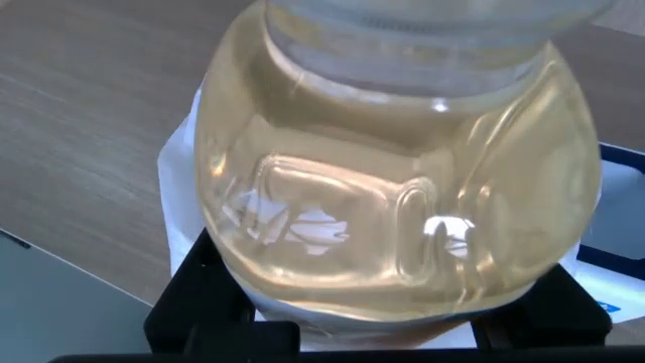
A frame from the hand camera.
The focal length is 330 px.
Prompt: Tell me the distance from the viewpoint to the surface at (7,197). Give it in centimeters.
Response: 30.1 centimeters

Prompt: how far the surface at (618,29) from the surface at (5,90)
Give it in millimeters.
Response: 714 millimeters

